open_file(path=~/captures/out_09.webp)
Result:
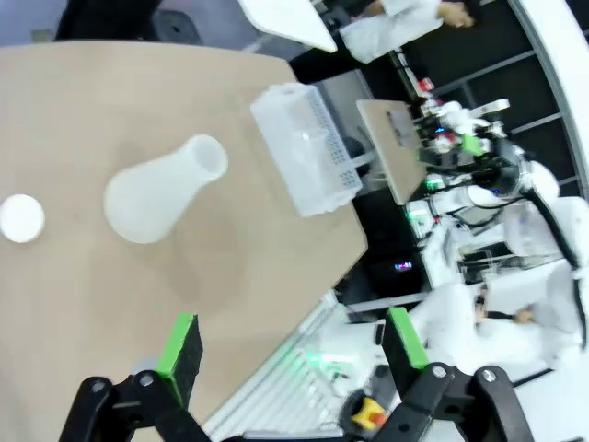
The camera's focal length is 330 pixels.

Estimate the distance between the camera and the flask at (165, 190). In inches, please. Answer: About 13.1 in
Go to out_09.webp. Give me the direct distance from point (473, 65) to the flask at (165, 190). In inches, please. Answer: About 183.4 in
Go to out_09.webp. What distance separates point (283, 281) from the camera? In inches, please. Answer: About 23.8 in
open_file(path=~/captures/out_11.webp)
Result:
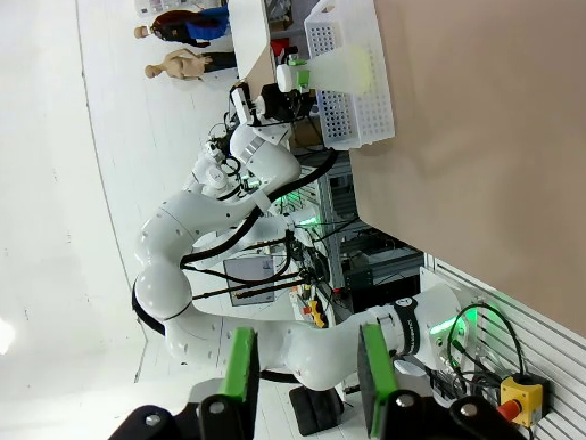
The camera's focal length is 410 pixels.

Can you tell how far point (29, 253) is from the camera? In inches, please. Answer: About 158.8 in
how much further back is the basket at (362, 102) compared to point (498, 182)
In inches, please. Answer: About 8.6 in
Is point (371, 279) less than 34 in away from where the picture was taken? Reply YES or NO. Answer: NO
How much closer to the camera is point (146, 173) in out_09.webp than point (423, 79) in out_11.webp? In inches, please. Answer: 9.5 in
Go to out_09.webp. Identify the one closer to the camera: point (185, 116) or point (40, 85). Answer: Point (40, 85)
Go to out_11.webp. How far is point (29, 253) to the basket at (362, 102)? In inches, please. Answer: About 181.5 in
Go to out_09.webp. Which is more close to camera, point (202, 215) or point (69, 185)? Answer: Point (69, 185)
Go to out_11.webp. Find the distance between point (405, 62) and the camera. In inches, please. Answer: About 24.4 in
